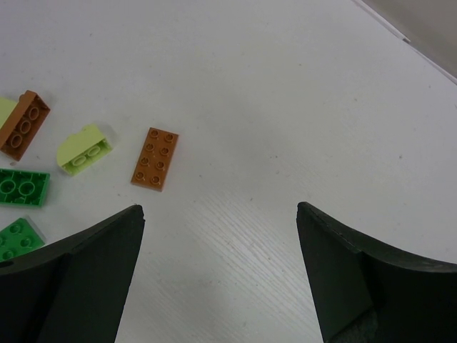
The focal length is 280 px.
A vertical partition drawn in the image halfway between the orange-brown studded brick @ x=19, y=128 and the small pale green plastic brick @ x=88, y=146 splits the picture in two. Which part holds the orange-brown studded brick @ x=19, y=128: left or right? left
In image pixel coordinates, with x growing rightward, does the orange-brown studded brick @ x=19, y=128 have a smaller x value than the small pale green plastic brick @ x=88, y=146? yes
